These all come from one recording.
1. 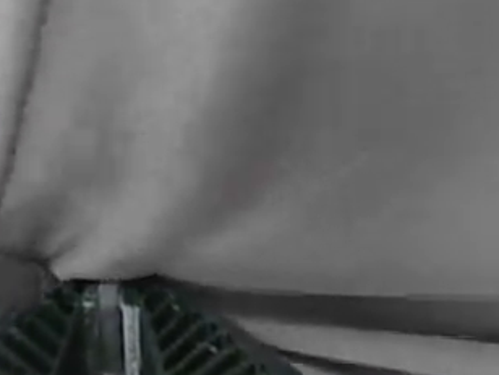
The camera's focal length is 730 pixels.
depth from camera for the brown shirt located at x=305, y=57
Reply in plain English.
The depth is 10.0 cm.

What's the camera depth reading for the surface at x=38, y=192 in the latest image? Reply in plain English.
10.6 cm, roughly.

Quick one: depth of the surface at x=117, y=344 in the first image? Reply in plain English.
It's about 11.7 cm away.

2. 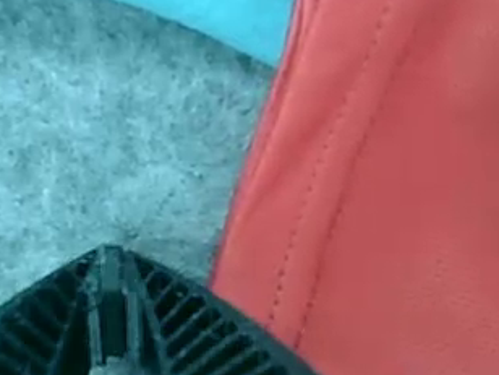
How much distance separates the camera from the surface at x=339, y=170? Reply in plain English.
Approximately 12.3 cm.

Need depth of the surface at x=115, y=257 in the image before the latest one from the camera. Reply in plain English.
Close to 11.3 cm.

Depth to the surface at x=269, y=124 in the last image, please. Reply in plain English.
11.9 cm from the camera.

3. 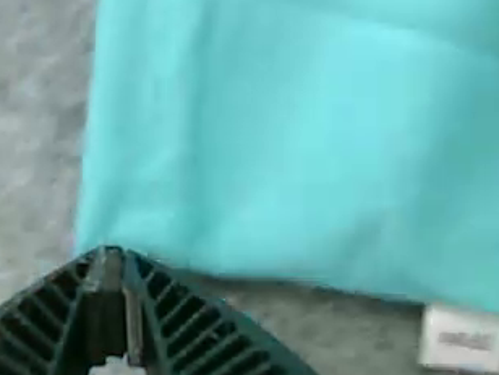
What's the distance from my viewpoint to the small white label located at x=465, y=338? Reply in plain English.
It's about 13.5 cm away.

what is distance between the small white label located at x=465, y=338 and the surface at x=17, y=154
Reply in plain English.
They're about 8.6 cm apart.

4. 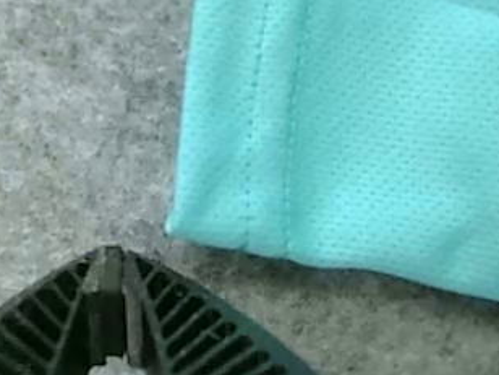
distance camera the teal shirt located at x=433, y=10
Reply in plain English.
12.2 cm from the camera.

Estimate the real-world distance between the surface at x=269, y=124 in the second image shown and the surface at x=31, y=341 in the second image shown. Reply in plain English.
Somewhere around 5.0 cm.

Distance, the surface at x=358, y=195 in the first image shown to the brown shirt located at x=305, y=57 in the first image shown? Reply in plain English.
2.5 cm

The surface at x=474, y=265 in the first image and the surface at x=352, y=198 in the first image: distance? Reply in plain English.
About 2.4 cm apart.

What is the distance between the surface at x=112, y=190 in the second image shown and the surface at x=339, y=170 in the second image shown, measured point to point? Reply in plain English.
Estimated: 3.9 cm.

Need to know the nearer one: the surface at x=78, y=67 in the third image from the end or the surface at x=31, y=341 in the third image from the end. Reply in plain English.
The surface at x=31, y=341 in the third image from the end is the nearer one.

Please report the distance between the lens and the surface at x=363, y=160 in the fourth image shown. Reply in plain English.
About 12.2 cm.

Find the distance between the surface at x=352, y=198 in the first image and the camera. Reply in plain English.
Its depth is about 11.4 cm.

